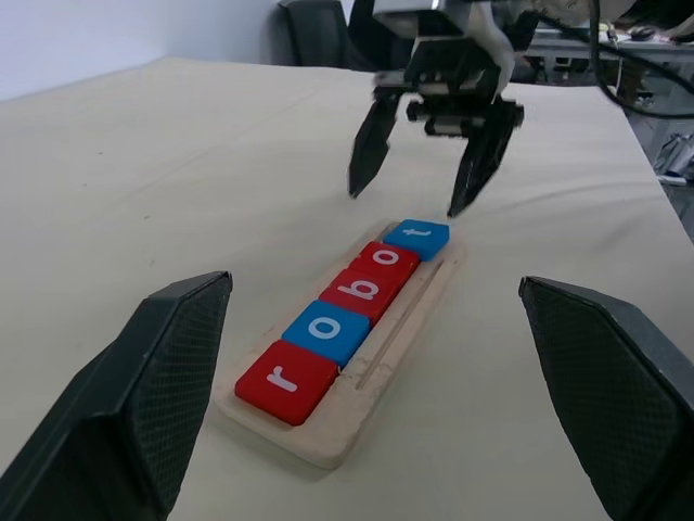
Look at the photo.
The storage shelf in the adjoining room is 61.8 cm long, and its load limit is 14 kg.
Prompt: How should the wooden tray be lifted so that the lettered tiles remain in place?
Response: Keep it level and lift gently.

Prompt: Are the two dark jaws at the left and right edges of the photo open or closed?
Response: The jaws are open, with a wide gap between them.

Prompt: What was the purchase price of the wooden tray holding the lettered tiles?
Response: The photo cannot show that.

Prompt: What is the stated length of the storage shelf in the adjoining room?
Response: 61.8 cm

Prompt: The surface at (455, 195) and the surface at (155, 426): which of them is farther from the lens? Use a full sentence.
Response: Comparing the surface at (155, 426) and the surface at (455, 195), the more distant object is the surface at (455, 195).

Prompt: Depth check: which is nearer the camera, the tray @ (375, 376) or the surface at (574, 219)? Use a full sentence.
Response: Of the two, the tray @ (375, 376) and the surface at (574, 219), the one nearest the camera is the tray @ (375, 376).

Prompt: Please estimate how far the surface at (403, 312) lies from the tray @ (375, 376). In meters, please. Tell me briefly.
Response: Straight-line distance, the surface at (403, 312) to the tray @ (375, 376): 0.044 meters.

